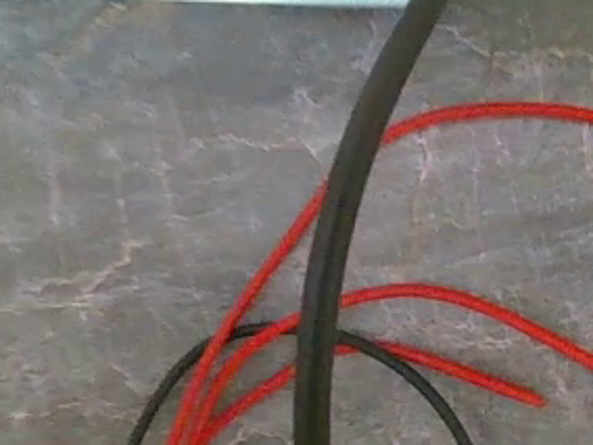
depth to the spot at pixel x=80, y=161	9.2 in
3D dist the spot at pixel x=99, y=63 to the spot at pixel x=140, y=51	0.5 in
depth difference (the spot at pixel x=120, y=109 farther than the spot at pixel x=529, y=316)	1.4 in
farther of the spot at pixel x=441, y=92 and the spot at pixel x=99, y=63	the spot at pixel x=99, y=63
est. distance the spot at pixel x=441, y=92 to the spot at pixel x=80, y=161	4.1 in
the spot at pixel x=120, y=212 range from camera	9.0 in
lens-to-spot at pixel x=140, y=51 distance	8.9 in
